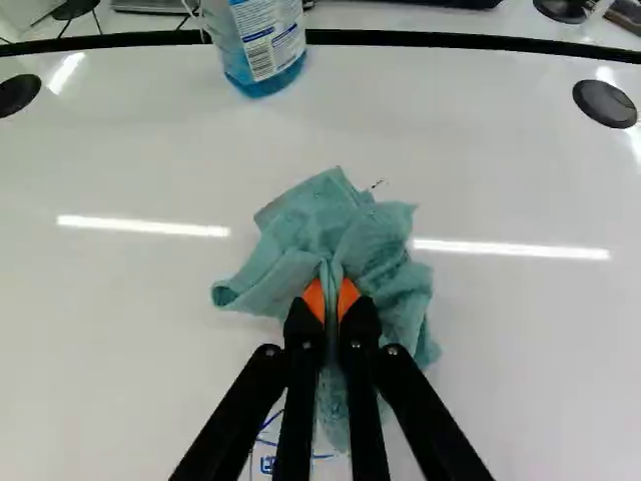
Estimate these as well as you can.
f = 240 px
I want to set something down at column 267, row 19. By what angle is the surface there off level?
84°
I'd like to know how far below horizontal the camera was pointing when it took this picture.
68°
